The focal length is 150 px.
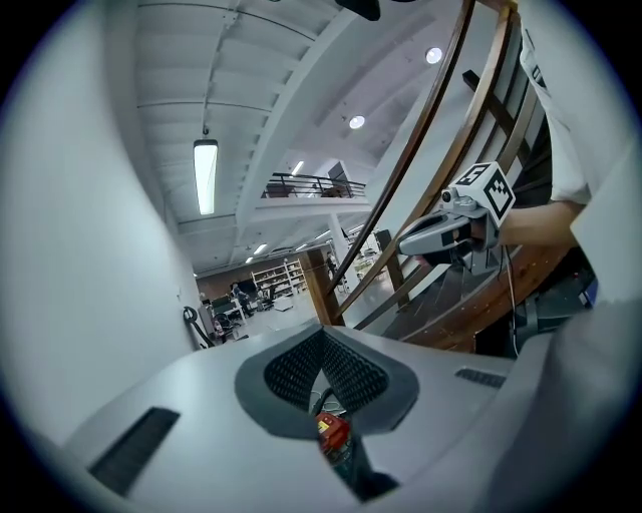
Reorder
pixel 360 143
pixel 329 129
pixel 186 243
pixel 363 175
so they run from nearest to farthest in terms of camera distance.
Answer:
pixel 186 243, pixel 329 129, pixel 360 143, pixel 363 175

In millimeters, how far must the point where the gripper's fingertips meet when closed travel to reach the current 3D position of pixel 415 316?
1430

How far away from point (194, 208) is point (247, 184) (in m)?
1.07

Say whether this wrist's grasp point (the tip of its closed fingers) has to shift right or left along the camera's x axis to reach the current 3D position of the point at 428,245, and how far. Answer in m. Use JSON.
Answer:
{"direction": "right", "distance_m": 0.148}

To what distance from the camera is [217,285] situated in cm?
525.0

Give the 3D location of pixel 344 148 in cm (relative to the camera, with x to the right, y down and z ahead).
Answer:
(89.1, -391.4, 492.0)

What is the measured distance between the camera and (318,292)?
122.1cm

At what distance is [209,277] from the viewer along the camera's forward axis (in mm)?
5185

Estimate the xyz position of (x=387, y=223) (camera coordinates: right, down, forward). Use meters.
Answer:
(1.040, -0.464, 2.206)

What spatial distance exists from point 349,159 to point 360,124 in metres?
1.55

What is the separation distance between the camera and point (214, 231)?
3165 millimetres

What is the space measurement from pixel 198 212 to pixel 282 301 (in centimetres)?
418.9

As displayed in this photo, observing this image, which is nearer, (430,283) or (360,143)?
(430,283)

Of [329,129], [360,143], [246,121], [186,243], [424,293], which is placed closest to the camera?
[246,121]

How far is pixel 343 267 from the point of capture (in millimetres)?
1017

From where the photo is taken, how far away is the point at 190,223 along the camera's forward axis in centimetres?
225.2

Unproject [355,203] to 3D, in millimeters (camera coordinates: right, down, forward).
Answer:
(1208, -1728, 5001)

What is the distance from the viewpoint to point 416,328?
0.87m

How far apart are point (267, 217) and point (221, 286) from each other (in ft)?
13.54

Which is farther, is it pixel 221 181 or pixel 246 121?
pixel 221 181

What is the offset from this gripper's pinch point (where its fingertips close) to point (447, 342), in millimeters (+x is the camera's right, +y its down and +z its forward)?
(709, 447, 518)

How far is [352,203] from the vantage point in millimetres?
4892

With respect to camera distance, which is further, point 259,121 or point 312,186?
point 312,186

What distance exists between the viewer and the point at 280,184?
148.77 inches

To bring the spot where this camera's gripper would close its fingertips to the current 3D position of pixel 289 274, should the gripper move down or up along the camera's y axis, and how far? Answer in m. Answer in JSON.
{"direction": "down", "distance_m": 0.744}

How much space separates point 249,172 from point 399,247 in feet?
6.90

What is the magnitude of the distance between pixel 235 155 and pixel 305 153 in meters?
3.86
